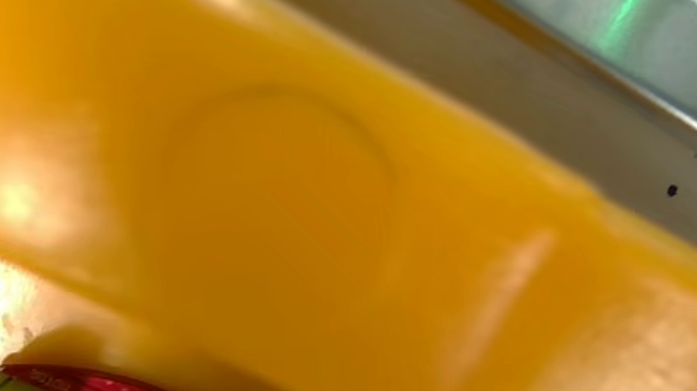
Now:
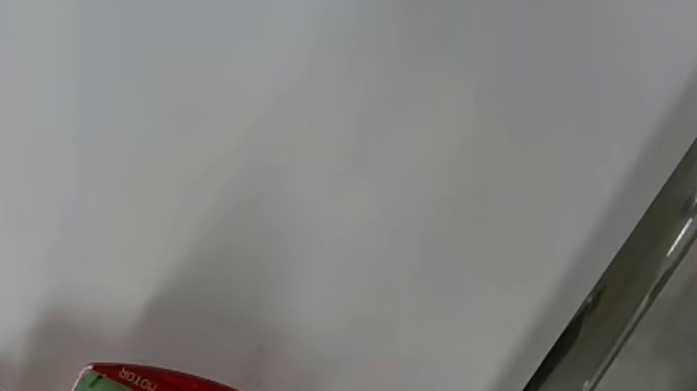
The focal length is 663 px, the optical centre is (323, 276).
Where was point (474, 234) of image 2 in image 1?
out of view
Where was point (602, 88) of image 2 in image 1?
out of view
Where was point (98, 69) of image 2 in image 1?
out of view
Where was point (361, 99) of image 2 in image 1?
out of view
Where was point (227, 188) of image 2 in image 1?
out of view
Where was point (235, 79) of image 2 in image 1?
out of view
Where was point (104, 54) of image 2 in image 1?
out of view
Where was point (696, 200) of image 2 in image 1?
out of view
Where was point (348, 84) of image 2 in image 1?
out of view
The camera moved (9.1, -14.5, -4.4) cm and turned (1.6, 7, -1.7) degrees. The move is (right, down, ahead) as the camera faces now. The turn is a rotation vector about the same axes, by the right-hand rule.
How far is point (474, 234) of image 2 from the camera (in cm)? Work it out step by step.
Same point in image 1: out of view, so can't triangulate
Depth by eye: about 13.1 cm
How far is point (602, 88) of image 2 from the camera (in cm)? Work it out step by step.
Same point in image 1: out of view, so can't triangulate
Depth by eye: about 12.9 cm
